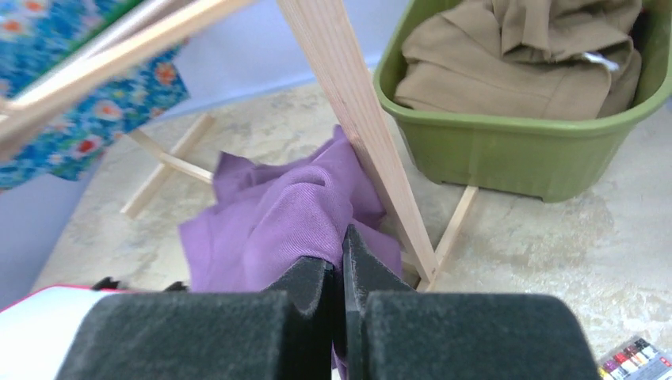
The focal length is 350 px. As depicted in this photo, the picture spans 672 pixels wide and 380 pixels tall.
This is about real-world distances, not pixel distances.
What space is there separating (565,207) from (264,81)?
0.628 meters

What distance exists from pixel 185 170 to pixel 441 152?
1.648ft

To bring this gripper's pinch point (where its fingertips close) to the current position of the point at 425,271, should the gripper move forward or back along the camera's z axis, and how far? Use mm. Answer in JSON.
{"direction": "forward", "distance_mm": 224}

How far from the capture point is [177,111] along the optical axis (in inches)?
32.99

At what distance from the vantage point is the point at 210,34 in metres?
0.679

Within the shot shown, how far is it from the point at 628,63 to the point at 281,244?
0.406 m

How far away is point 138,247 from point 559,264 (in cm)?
68.1

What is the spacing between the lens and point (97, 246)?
684 millimetres

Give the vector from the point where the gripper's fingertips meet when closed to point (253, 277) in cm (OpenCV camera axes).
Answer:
(-2.9, 1.3, -2.9)

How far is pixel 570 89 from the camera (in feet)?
1.086

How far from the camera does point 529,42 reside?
32.5 cm

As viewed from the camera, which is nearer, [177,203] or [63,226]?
[177,203]

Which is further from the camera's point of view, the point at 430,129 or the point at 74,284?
the point at 74,284

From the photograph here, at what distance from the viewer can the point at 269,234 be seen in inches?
4.79

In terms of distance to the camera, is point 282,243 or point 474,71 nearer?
point 282,243

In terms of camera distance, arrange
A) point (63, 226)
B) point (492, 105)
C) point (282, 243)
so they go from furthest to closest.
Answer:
point (63, 226) → point (492, 105) → point (282, 243)

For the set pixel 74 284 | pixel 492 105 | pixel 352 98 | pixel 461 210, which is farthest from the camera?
pixel 74 284

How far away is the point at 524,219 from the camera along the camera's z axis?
1.408ft

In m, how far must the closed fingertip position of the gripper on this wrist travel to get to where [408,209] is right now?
0.138

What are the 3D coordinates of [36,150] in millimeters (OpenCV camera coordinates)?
(-458, -69, 508)

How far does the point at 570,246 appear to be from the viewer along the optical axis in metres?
0.395

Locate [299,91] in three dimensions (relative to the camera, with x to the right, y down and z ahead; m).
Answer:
(-0.090, -0.221, 0.726)

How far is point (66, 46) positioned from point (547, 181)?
670mm

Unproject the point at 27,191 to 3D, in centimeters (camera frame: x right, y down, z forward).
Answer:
(-68.7, -1.1, 74.0)

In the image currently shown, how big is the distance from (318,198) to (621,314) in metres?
0.383

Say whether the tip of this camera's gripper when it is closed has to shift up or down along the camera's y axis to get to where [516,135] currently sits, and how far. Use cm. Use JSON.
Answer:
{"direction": "up", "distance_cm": 7.3}

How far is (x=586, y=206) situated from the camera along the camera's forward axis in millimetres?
412
